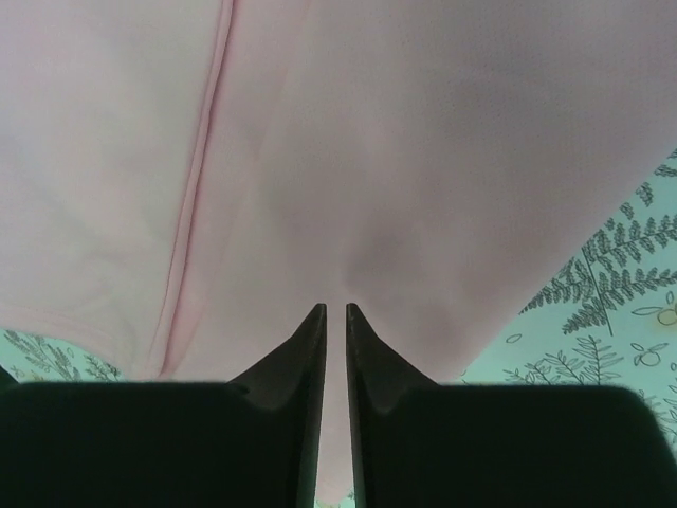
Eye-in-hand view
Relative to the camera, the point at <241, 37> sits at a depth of 13 centimetres.
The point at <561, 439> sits 3 centimetres from the camera.
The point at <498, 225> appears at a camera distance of 14 centimetres.
